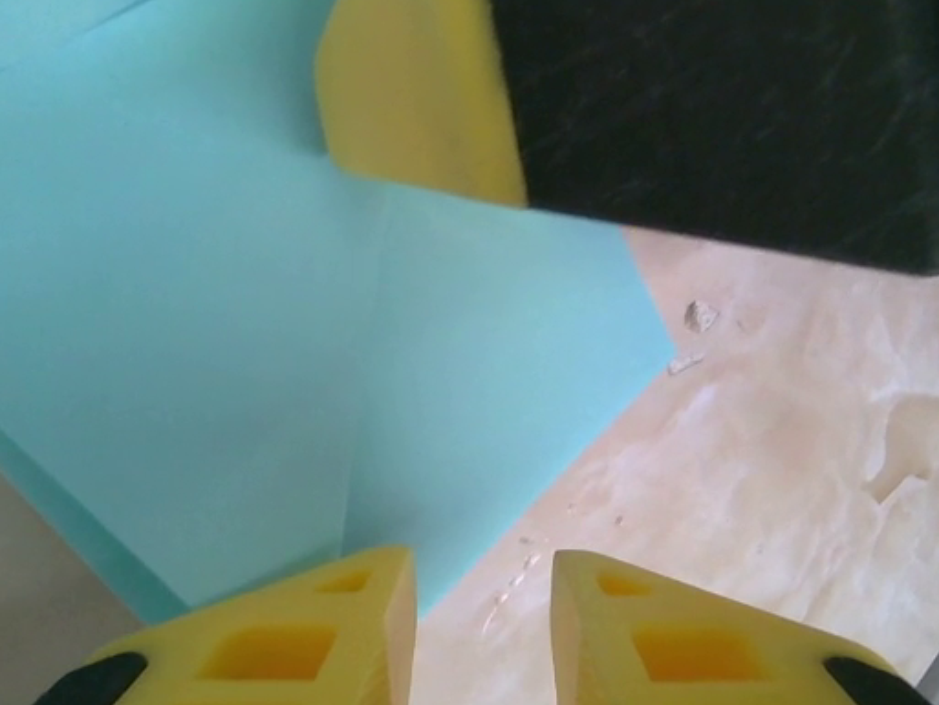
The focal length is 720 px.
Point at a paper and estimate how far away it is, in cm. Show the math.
Pixel: (244, 359)
Opposite edges: (46, 49), (480, 549)
Size in pixels = √((480 − 46)² + (549 − 49)²) = 662 px
True size ≈ 9.2 cm
Depth = focal length × true size ÷ size in pixels = 720 × 9.2 ÷ 662 = 10.0 cm
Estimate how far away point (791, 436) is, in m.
0.168
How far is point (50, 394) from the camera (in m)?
0.083
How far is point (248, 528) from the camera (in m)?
0.097
